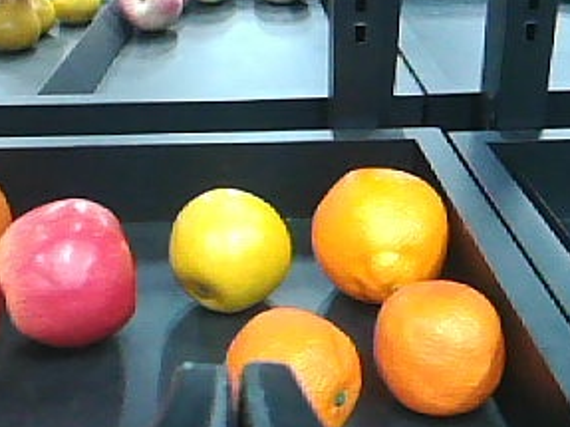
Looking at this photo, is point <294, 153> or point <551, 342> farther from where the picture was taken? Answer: point <294, 153>
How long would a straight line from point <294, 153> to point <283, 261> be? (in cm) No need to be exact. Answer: 16 centimeters
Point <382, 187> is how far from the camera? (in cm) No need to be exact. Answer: 67 centimeters
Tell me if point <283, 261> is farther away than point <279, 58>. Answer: no
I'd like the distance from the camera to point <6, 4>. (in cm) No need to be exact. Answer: 122 centimeters
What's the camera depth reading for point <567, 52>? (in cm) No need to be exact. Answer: 125 centimeters
